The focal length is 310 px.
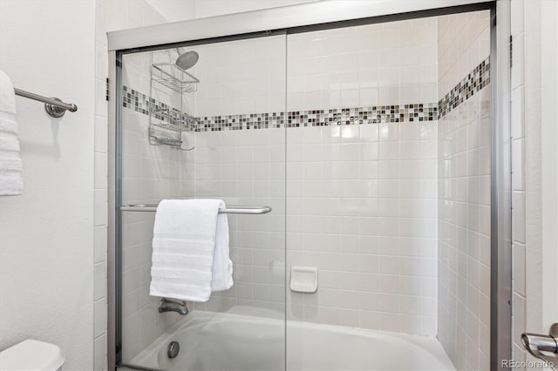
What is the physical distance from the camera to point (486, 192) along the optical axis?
1102mm

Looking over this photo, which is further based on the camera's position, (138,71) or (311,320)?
(311,320)

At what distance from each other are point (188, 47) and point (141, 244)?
2.78ft

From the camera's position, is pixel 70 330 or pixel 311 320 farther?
pixel 311 320

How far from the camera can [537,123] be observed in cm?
84

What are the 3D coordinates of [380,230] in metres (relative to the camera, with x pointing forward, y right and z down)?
(1.80, 0.60, 0.26)

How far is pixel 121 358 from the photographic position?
4.45ft

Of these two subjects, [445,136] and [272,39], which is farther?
[445,136]

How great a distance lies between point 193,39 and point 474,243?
140cm

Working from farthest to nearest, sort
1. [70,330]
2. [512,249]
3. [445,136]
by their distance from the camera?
[445,136] > [70,330] > [512,249]

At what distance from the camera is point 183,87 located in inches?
49.1

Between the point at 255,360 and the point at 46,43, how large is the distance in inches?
55.0

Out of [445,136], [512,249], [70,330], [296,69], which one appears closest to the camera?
[512,249]

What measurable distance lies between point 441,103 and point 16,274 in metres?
1.98

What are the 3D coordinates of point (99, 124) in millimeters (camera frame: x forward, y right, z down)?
(1300, -763, -258)

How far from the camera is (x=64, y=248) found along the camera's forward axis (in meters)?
1.13

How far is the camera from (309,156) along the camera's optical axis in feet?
6.20

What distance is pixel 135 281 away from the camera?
1.33m

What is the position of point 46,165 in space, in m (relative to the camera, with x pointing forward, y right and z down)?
(1.05, -0.80, -0.07)

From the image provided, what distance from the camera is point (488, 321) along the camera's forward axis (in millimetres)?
1073

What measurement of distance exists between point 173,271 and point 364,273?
3.75 feet

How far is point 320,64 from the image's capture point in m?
1.87

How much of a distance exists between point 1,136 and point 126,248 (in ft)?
2.37
